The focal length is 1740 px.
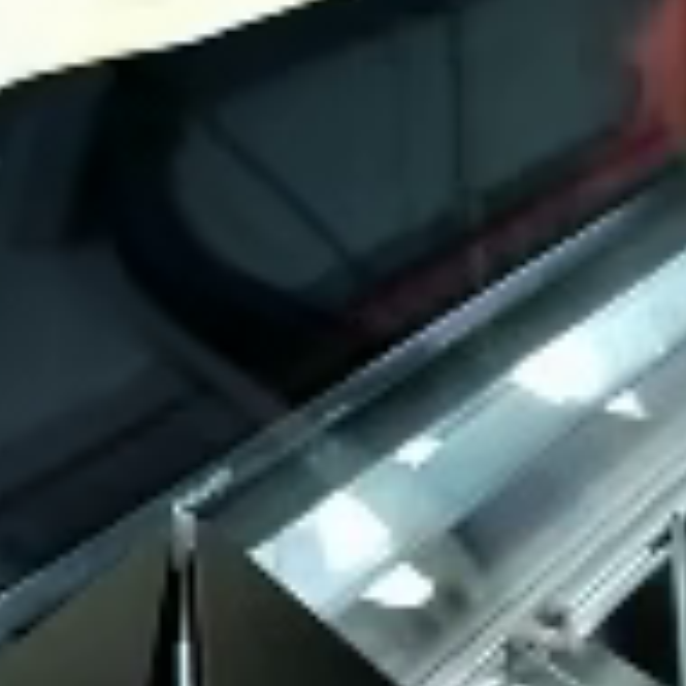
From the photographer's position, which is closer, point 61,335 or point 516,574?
point 61,335

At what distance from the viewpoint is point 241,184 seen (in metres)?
0.53

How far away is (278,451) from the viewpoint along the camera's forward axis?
563 millimetres

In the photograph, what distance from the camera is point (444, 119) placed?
1.984 ft

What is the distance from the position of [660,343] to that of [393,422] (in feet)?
0.58

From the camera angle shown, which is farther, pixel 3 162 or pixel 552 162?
pixel 552 162

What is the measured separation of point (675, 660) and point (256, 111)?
35.1cm

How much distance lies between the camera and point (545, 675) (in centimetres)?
62.9

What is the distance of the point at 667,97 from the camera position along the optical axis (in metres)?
0.73

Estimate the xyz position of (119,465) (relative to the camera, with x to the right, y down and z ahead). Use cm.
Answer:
(-6.5, 3.6, 50.5)

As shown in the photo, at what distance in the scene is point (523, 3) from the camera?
24.81 inches

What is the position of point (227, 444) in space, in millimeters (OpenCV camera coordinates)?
(-36, 32, 542)

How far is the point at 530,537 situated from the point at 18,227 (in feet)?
0.96

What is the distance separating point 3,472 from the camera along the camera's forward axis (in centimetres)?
46.8

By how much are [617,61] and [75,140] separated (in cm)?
29.0

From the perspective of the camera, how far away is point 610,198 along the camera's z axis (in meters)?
0.71

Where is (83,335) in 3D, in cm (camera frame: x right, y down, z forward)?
(-7.3, -0.2, 48.3)

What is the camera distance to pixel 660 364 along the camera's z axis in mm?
742

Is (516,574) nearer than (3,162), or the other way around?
(3,162)

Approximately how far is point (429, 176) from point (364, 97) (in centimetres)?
4.9

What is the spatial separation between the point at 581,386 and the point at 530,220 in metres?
0.07
